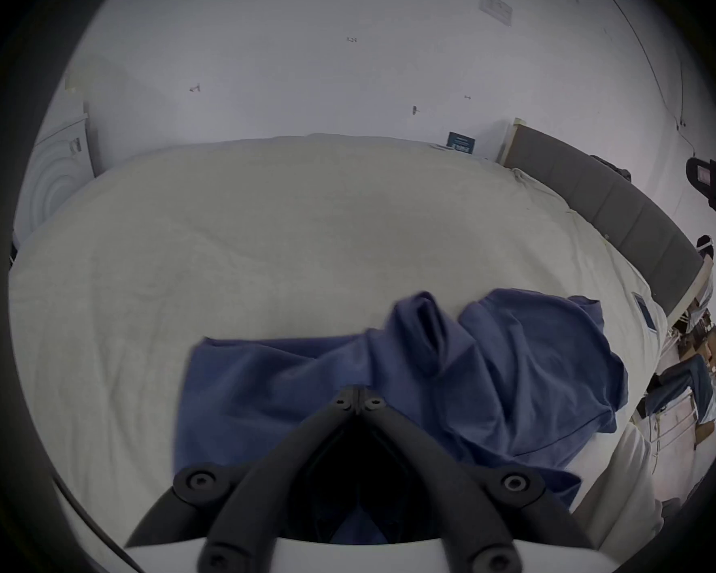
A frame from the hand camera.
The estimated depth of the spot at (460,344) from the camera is 157 mm.
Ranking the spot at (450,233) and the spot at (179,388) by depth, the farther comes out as the spot at (450,233).
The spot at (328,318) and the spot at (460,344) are 108 mm apart.
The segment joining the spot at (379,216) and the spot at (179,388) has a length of 311 mm.
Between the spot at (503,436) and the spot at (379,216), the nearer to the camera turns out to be the spot at (503,436).
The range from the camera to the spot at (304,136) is 765 mm.
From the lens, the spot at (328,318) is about 192 mm away.
